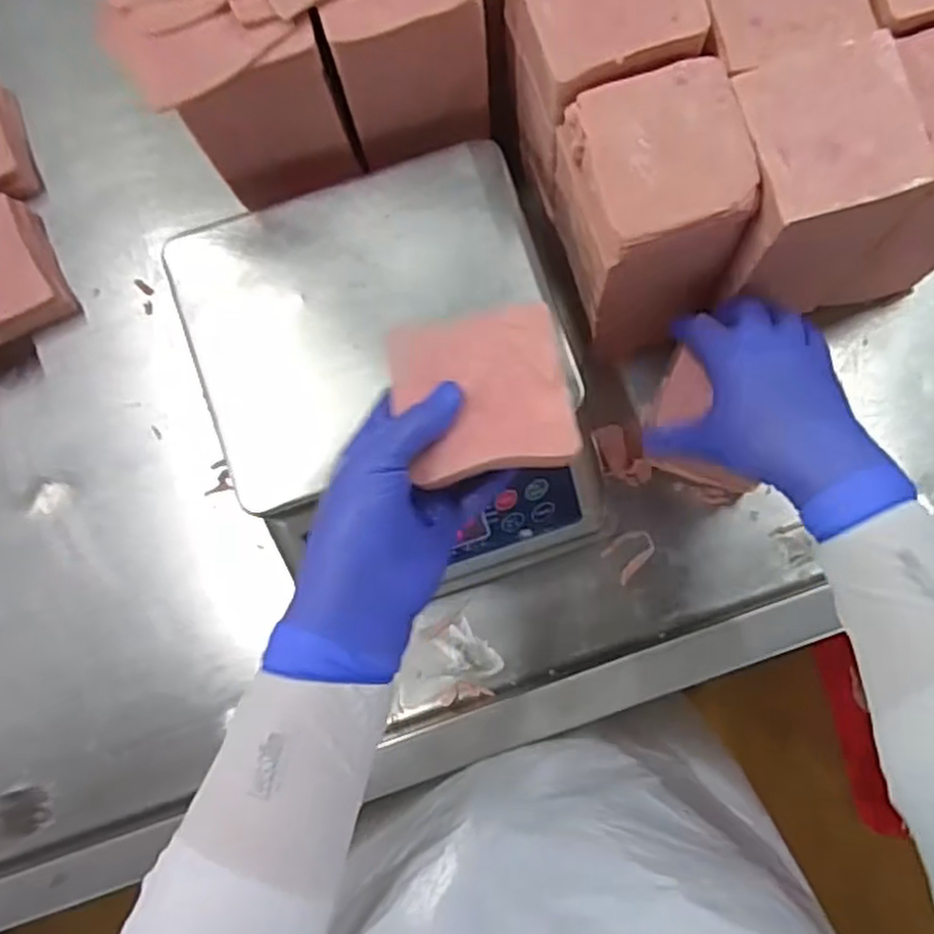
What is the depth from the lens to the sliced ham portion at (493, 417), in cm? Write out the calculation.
Edge pixels: (392, 409), (568, 374)
Actual size across the view ≈ 9.2 cm
Apparent size = √((568 - 392)² + (409 - 374)²) = 179 px
Focal length ≈ 750 px
Distance from the camera = focal length × actual size / apparent size = 750 × 9.2 / 179 = 38.5 cm
